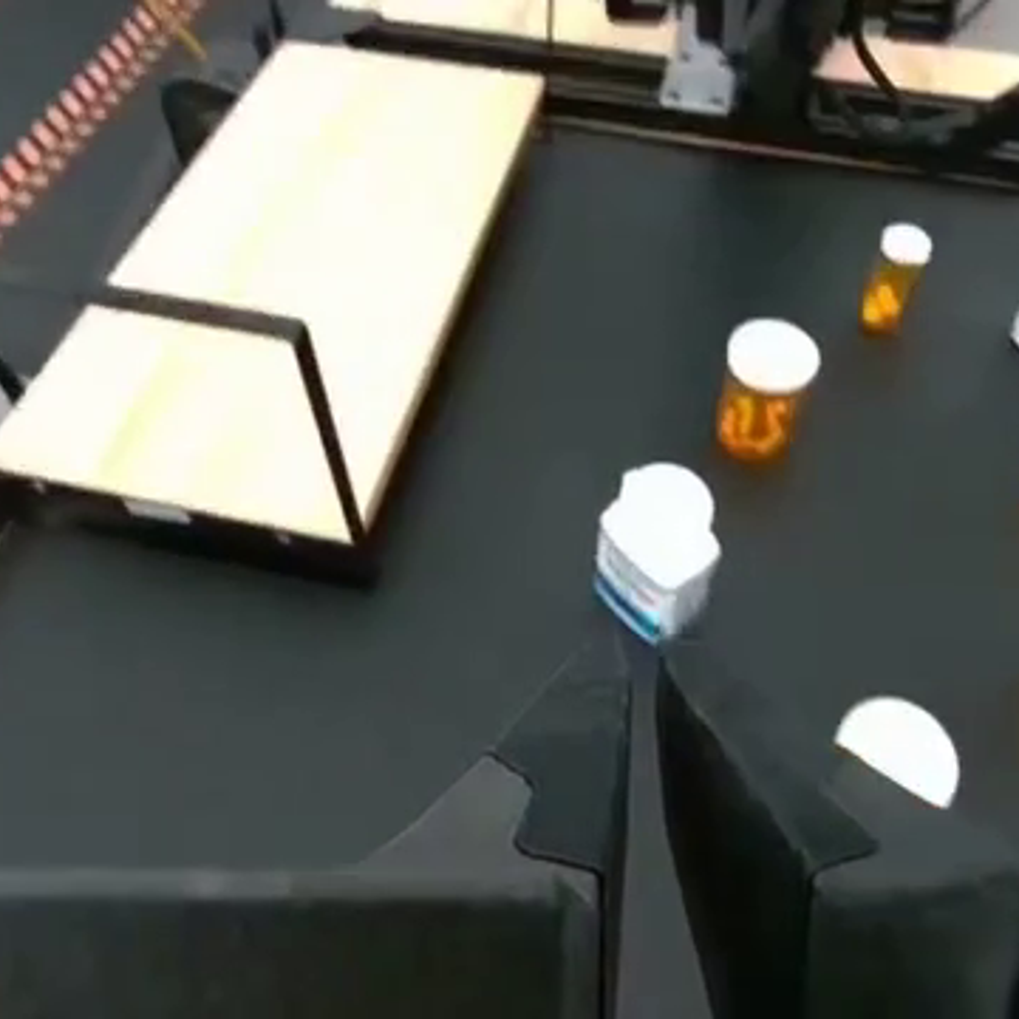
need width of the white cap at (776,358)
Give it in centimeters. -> Looks like 4.6 centimeters.
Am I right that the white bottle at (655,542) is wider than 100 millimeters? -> No.
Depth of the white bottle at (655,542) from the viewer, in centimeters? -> Maybe 38.8 centimeters.
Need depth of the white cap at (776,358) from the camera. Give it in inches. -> 18.4 inches from the camera.
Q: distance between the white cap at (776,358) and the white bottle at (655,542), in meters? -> About 0.140 meters apart.
